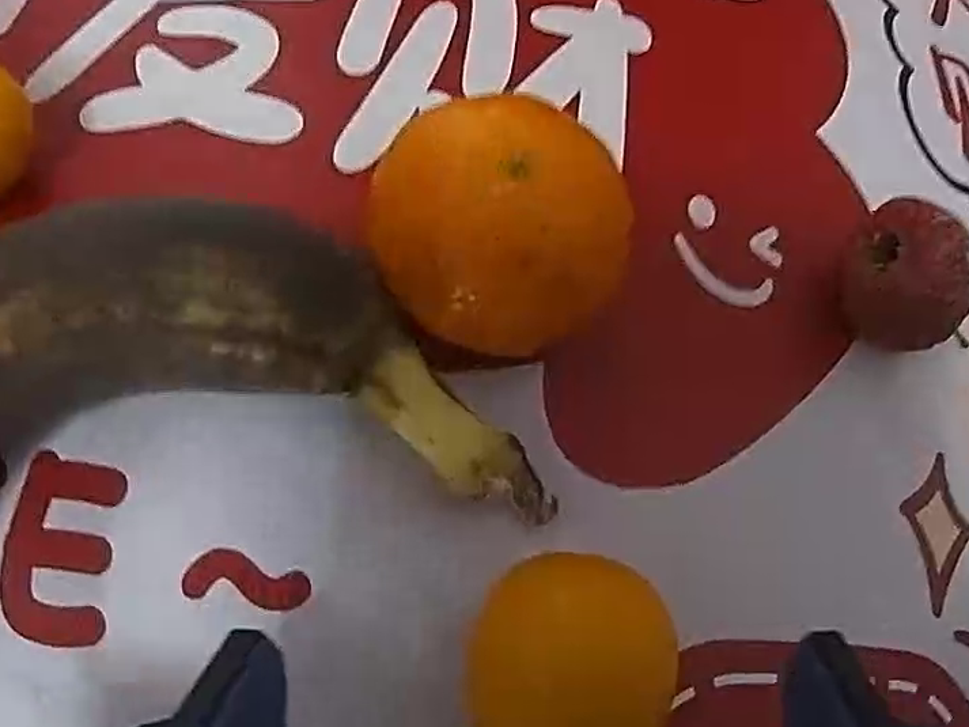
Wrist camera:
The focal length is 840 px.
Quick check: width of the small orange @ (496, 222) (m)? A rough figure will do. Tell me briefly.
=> I'd say 0.04 m.
